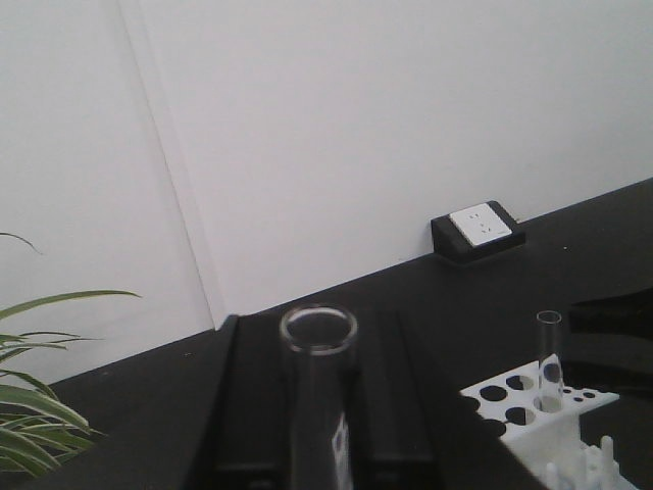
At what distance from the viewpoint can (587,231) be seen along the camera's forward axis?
952 mm

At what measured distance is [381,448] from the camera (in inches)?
2.85

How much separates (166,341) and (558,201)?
0.83 metres

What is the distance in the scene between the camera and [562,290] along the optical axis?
0.77 m

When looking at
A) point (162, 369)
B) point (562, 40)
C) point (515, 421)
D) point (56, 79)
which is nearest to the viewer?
point (515, 421)

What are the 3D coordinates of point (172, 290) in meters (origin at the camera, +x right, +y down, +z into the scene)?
(-0.235, 0.111, 0.829)

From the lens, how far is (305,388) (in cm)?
9.0

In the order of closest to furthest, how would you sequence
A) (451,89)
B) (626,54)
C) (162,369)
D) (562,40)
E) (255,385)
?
(255,385)
(162,369)
(451,89)
(562,40)
(626,54)

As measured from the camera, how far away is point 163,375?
0.76 meters

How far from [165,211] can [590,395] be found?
616 mm

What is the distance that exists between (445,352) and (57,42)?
0.67 m

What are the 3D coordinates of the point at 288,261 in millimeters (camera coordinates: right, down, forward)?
(-49, 69, 890)

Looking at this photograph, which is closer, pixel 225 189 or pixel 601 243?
pixel 225 189

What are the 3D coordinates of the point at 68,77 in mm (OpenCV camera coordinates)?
(-344, -204, 708)

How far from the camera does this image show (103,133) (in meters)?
0.74

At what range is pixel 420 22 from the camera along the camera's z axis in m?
0.87

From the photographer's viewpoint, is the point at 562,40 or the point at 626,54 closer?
the point at 562,40

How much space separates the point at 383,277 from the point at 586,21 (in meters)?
0.64

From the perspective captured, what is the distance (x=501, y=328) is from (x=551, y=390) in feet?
0.96

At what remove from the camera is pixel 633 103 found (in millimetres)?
1083

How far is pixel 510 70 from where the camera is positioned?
0.96 metres

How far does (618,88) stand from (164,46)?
35.78 inches

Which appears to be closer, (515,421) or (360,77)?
(515,421)
